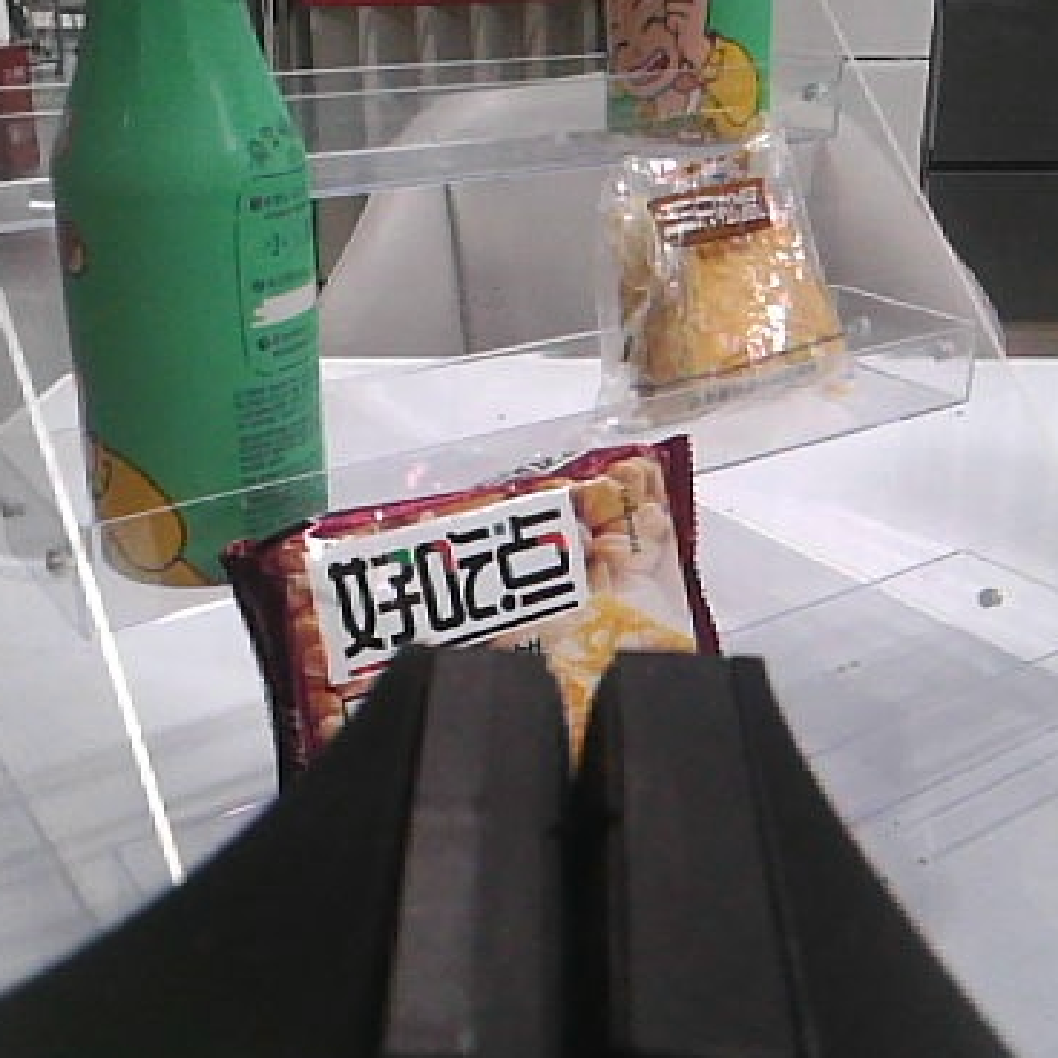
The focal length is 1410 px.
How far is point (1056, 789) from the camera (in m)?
0.470
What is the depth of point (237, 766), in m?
0.485
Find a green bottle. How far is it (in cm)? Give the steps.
Position in the image: (179, 156)
Opposite edges: (55, 203), (307, 177)
Size in the image = √((307 - 55)² + (203 - 177)²) = 253 px
Real size ≈ 6.3 cm
Depth = focal length · real size / size in the image = 1410 · 6.3 / 253 = 35.1 cm
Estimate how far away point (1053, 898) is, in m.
0.417
